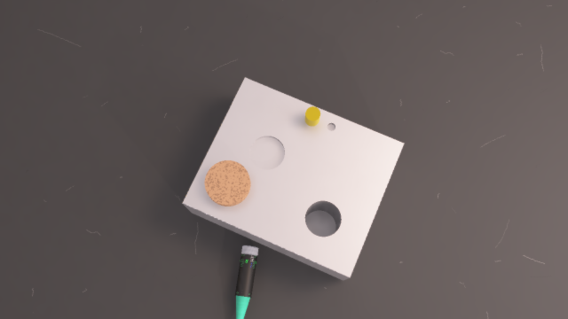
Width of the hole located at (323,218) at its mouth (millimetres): 38mm
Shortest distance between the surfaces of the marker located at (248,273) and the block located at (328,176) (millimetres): 6mm
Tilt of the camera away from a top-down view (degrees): 15°
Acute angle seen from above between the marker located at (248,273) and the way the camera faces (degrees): 7°
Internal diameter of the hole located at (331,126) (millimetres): 9mm
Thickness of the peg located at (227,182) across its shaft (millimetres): 47mm
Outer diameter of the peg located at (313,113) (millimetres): 16mm
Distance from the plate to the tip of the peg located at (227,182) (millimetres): 11mm
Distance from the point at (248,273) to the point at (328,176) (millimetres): 139mm
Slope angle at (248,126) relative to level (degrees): 0°
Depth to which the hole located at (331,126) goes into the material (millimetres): 4mm
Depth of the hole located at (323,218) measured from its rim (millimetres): 61mm
